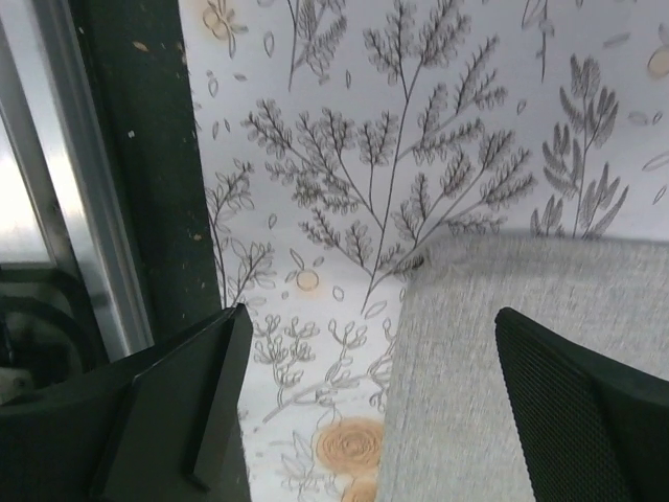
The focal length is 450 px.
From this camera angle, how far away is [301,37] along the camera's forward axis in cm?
14.6

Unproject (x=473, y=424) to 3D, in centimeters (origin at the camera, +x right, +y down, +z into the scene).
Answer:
(6.8, 8.4, 21.2)

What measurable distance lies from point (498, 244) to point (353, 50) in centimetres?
8.8

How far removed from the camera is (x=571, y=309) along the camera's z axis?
0.599 feet

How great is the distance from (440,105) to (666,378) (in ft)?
0.551

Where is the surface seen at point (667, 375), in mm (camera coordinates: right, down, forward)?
(156, 59, 195)

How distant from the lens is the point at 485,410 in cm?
20.8

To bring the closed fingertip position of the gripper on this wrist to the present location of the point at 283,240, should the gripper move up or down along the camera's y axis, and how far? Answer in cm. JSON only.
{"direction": "up", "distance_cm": 2.5}

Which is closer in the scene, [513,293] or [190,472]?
[190,472]

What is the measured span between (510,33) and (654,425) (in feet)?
0.414

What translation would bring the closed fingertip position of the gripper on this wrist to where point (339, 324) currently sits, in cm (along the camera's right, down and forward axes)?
(-1.0, 1.1, 4.2)

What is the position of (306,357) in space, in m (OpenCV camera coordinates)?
(-0.012, 0.047, 0.199)

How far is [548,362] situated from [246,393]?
5.81 inches

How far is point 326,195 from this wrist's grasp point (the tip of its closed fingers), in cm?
4.7

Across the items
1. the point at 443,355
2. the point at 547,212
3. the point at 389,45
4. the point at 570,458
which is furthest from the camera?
the point at 443,355

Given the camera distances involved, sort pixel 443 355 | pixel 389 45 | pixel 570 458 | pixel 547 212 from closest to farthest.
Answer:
pixel 570 458
pixel 389 45
pixel 547 212
pixel 443 355

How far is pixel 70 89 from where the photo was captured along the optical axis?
157 millimetres

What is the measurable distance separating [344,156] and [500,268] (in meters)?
0.076

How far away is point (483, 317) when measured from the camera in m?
0.186

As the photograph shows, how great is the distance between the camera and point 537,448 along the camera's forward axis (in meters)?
0.105

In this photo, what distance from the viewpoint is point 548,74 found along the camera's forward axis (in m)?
0.145

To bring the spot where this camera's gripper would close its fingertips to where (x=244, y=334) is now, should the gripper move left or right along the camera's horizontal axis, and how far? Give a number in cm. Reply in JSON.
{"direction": "left", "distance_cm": 4.1}

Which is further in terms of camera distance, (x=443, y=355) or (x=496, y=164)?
(x=443, y=355)

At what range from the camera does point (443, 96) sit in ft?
0.493

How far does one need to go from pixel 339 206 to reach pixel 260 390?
0.096 meters

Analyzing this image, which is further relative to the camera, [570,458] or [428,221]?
[428,221]

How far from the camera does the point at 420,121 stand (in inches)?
6.08
